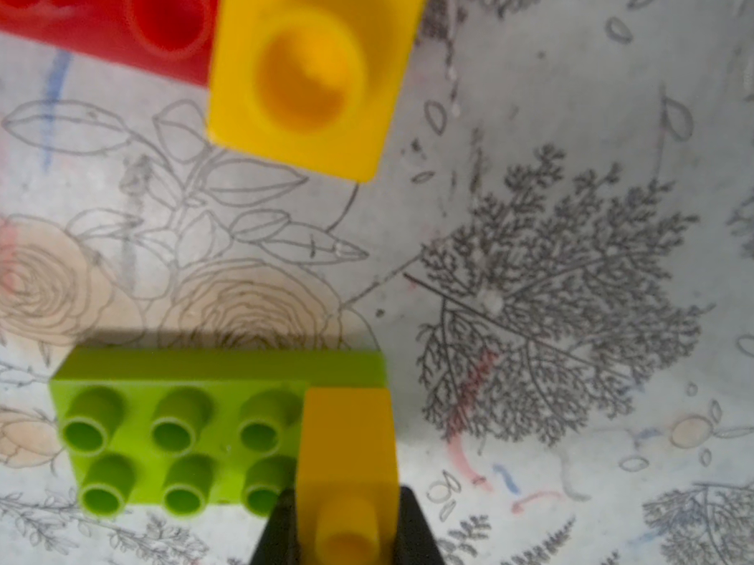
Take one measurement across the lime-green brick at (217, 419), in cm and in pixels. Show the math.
True size ≈ 3.2 cm
Edge pixels: (215, 502), (219, 350)
Apparent size = √((219 − 215)² + (502 − 350)²) = 152 px
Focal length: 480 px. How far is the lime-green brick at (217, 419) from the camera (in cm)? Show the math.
Distance from the camera = focal length × true size ÷ apparent size = 480 × 3.2 ÷ 152 = 10.1 cm
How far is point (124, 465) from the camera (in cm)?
9.8
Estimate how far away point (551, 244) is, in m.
0.089
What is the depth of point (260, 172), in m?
0.083
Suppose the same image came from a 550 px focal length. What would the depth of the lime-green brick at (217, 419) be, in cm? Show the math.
Distance from the camera = focal length × true size ÷ apparent size = 550 × 3.2 ÷ 152 = 11.6 cm
